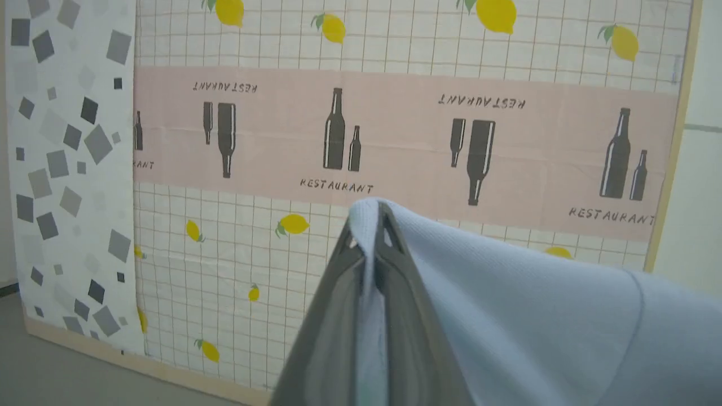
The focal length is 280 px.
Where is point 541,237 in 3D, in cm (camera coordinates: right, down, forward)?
(39.6, 9.6, 59.2)

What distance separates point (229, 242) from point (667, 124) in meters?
1.03

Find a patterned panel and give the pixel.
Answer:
(395, 129)

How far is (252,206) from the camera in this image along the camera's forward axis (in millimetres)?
690

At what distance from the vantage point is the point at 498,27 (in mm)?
562

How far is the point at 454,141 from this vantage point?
60.1 centimetres

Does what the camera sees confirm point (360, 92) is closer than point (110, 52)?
Yes

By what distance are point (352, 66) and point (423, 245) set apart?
59.0 centimetres

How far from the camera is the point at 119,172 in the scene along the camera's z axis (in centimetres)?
73.8

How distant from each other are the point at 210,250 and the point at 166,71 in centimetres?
47.1

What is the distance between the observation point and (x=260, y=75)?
2.111 feet

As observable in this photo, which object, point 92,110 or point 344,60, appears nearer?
point 344,60

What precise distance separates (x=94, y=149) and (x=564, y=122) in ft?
3.91

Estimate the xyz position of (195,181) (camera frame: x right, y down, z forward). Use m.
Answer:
(-0.428, -0.031, 0.706)

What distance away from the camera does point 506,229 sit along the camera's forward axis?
1.976 ft

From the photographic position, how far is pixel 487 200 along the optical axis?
604 millimetres

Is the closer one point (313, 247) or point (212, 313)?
point (313, 247)

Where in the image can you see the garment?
(536, 316)

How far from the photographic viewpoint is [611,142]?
1.825 ft
